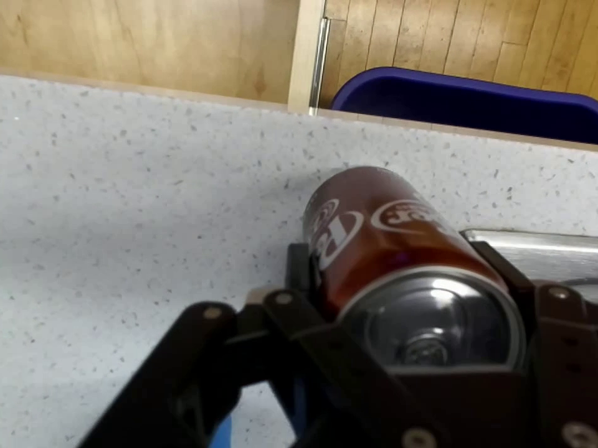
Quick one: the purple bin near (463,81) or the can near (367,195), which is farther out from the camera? Looking at the can near (367,195) and the purple bin near (463,81), the one further back is the purple bin.
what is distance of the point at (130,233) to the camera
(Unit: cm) The camera sees the point at (130,233) at a depth of 22.1 cm.
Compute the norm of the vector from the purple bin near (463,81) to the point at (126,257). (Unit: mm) The straight-line distance between the purple bin near (463,81) and the point at (126,257) is 515 mm.
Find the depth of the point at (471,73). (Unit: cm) The point at (471,73) appears at a camera distance of 98.8 cm.
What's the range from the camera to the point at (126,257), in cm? The distance from the camera to the point at (126,257) is 22.5 cm.
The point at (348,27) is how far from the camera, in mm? The point at (348,27) sits 951 mm from the camera.
